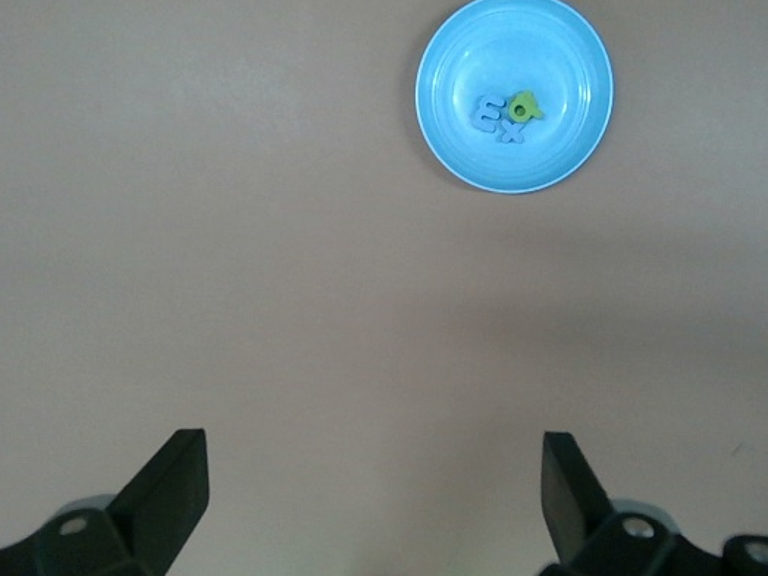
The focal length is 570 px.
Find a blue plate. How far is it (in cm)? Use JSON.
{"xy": [514, 84], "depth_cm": 59.2}
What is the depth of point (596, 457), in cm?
66.8
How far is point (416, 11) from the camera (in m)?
0.588
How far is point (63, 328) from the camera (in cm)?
65.4
